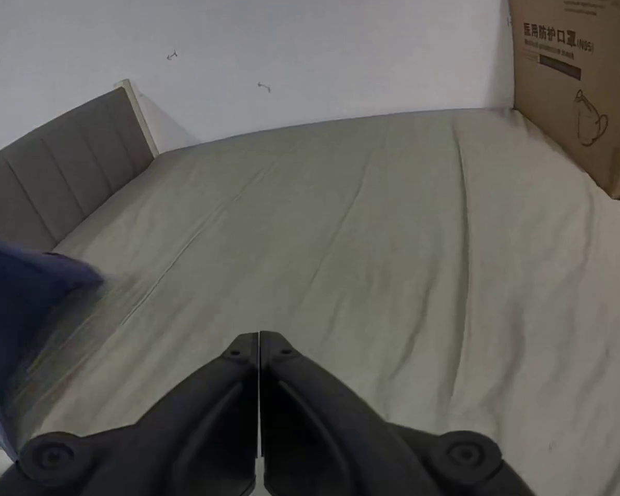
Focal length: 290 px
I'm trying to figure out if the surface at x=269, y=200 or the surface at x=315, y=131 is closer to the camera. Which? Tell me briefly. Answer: The surface at x=269, y=200, it seems.
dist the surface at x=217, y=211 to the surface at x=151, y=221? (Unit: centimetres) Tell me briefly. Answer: Around 19.4 cm, point to point.
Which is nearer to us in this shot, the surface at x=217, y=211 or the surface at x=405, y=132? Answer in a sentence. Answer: That would be the surface at x=217, y=211.
